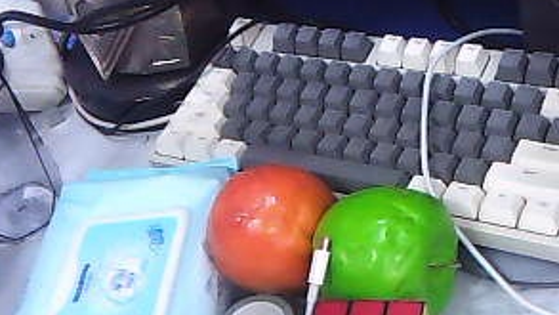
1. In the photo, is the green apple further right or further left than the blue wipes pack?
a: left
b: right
b
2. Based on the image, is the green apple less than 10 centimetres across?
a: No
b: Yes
b
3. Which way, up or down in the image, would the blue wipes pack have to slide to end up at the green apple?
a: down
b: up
b
